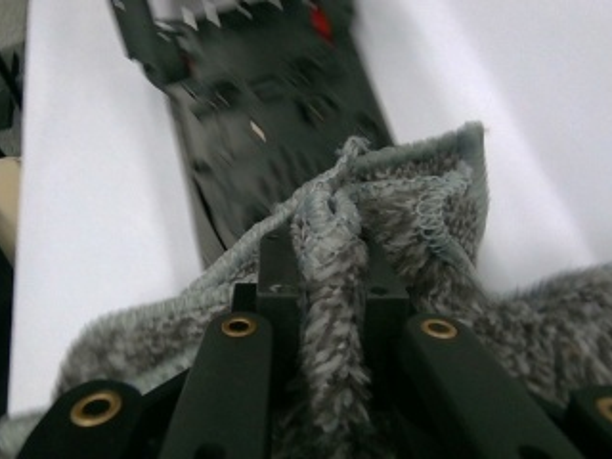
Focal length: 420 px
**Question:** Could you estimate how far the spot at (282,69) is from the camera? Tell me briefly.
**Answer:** The z-distance from the camera to the spot at (282,69) is 14.2 centimetres.

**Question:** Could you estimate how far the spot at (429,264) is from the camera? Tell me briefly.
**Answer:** The z-distance from the camera to the spot at (429,264) is 10.3 centimetres.

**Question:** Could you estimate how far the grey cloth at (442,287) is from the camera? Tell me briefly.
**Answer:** The z-distance from the camera to the grey cloth at (442,287) is 10.2 centimetres.

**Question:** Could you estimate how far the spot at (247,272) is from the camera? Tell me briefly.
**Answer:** The z-distance from the camera to the spot at (247,272) is 9.7 centimetres.

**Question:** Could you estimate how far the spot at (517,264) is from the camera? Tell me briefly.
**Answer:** The z-distance from the camera to the spot at (517,264) is 14.5 centimetres.

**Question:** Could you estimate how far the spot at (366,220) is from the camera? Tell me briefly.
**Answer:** The z-distance from the camera to the spot at (366,220) is 10.2 centimetres.

